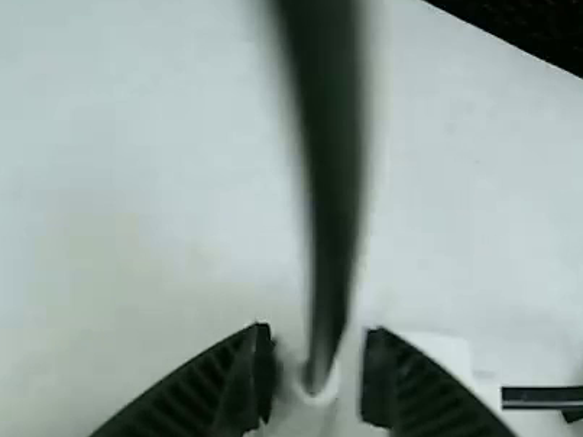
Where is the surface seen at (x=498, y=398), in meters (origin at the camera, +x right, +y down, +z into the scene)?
(0.061, 0.053, 0.188)

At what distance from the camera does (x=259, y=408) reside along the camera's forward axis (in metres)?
0.134

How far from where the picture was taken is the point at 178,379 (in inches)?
4.54

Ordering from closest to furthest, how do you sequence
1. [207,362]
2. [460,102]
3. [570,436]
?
[207,362]
[570,436]
[460,102]

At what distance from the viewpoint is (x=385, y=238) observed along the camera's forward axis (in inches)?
9.54

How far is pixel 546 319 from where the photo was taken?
0.743 ft

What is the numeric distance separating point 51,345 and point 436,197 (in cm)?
14.9

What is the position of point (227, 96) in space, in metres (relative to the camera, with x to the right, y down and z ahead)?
(-0.027, -0.051, 0.280)

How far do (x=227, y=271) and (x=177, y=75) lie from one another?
101mm

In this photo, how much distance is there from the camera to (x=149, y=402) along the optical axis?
108 mm

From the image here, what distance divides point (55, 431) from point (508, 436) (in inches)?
5.46

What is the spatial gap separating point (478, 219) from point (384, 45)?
104mm

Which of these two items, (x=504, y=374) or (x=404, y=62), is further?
(x=404, y=62)

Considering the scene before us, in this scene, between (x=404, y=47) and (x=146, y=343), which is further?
(x=404, y=47)

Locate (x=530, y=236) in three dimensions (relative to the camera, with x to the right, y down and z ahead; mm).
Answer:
(92, 7, 248)

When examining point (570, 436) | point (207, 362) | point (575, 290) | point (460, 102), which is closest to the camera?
point (207, 362)

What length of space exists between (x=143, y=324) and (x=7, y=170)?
84 mm

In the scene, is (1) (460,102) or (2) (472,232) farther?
(1) (460,102)

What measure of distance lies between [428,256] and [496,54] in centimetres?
12.7

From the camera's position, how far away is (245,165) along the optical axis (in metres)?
0.258

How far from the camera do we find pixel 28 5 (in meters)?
0.304

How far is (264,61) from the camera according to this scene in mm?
296

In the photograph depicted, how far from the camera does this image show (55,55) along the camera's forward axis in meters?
0.285
